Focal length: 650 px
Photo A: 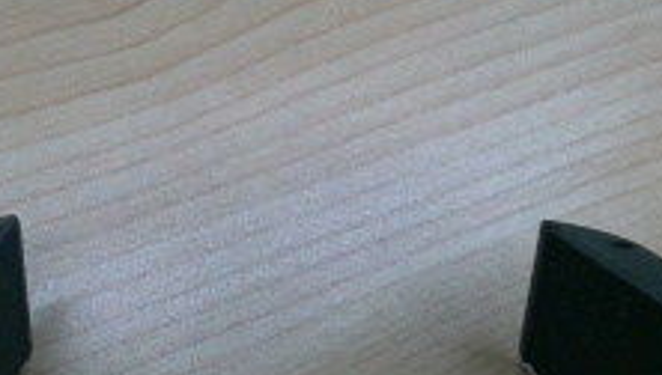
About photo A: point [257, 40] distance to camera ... 14 cm.
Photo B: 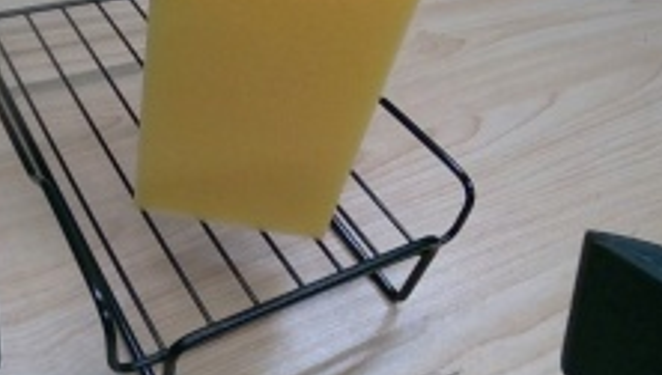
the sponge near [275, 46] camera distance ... 18 cm.
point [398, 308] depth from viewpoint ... 27 cm.
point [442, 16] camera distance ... 45 cm.
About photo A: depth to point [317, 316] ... 11 cm.
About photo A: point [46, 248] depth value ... 10 cm.
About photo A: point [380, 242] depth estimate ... 12 cm.
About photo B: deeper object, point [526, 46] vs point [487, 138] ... Point [526, 46].
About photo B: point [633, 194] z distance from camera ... 36 cm.
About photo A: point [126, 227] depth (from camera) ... 11 cm.
